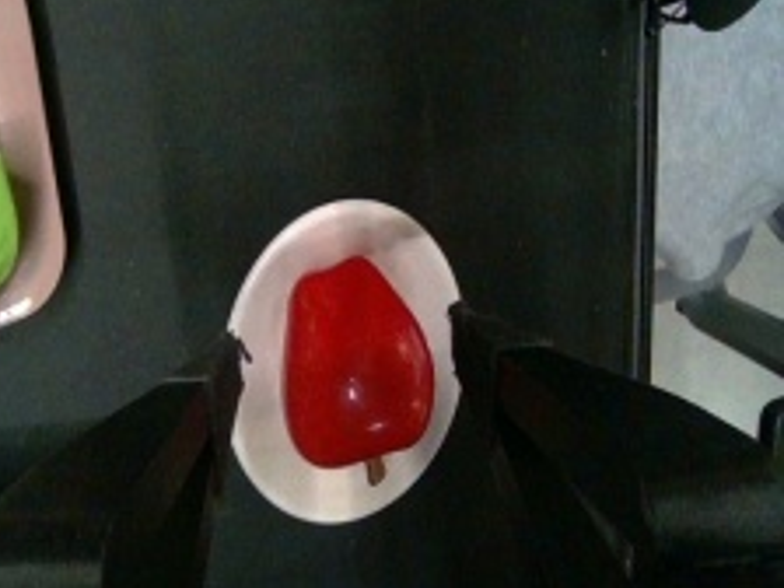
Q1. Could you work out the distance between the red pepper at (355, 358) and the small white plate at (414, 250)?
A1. 0.053 m.

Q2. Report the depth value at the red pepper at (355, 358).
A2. 0.172 m.

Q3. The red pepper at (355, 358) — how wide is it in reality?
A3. 0.048 m.

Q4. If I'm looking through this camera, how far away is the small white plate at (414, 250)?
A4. 0.211 m.

